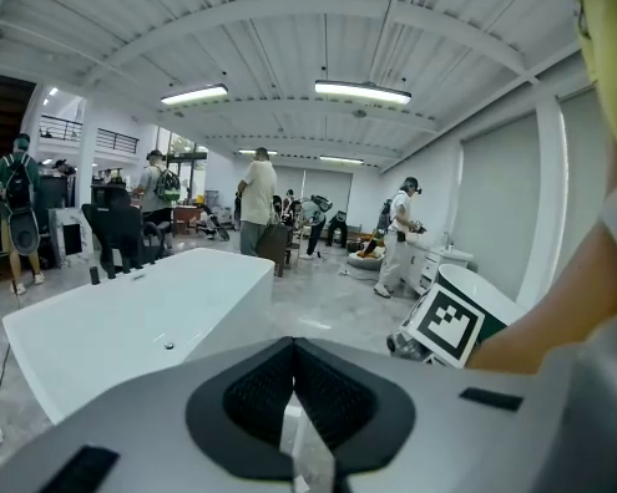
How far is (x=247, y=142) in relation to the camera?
4432 millimetres

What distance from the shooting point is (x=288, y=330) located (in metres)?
1.55

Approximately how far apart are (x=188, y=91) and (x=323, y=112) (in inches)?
82.17

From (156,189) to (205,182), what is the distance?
286.0 centimetres

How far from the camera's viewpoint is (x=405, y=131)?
321.2 centimetres

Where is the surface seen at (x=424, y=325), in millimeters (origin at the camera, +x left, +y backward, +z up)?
(-110, -157, -73)

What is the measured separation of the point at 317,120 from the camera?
10.908ft

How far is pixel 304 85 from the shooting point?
2269 mm

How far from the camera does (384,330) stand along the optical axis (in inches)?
68.24

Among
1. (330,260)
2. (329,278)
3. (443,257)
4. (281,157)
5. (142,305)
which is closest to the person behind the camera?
(142,305)

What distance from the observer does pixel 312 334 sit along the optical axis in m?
1.56

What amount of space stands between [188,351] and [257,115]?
409.5cm

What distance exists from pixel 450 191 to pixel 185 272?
3.57m

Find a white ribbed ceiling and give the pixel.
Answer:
(258,5)

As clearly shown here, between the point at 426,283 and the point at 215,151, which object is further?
the point at 215,151

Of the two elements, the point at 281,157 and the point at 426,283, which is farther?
the point at 281,157

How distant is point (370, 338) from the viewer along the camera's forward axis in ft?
5.27

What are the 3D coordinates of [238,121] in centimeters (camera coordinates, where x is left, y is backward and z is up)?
(145.9, -347.0, 274.1)
